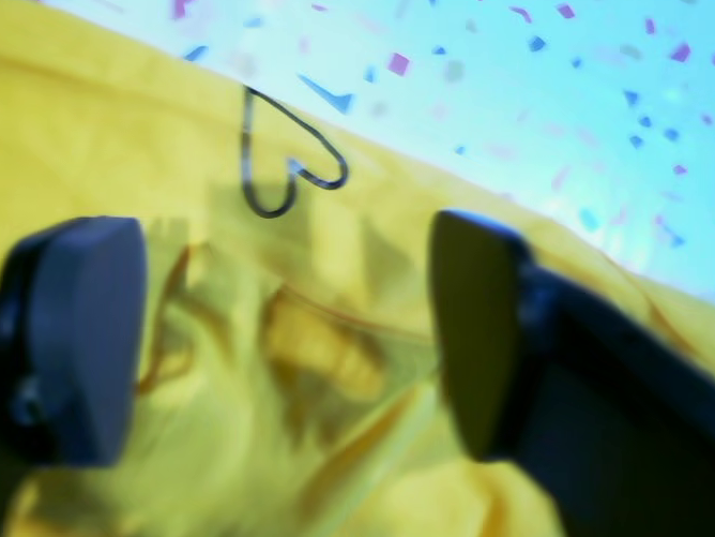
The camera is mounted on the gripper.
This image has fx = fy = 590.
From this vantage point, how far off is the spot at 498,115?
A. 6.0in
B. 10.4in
B. 10.4in
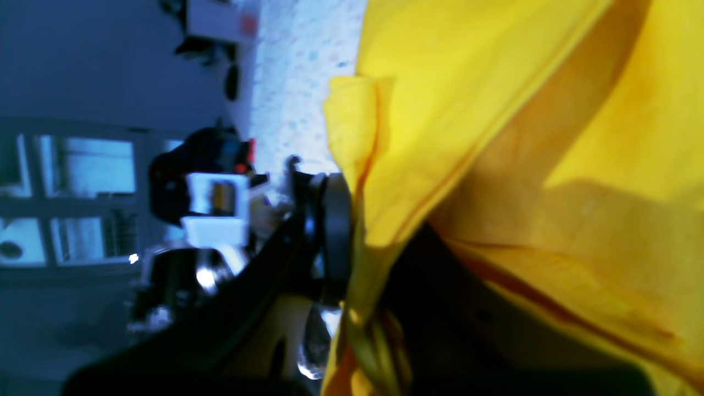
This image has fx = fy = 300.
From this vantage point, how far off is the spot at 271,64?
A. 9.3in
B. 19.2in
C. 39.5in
B. 19.2in
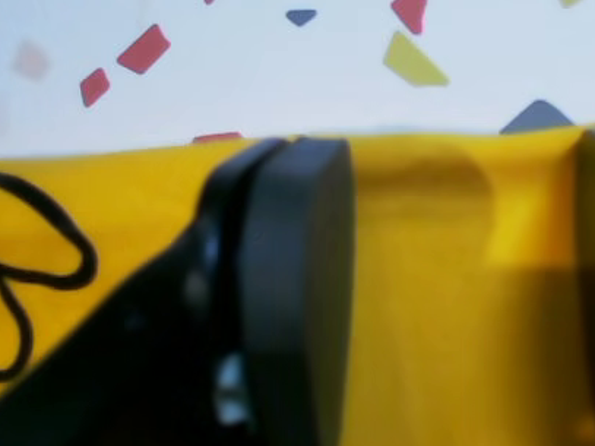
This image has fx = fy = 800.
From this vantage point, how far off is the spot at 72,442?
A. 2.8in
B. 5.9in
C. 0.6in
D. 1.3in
A. 2.8in
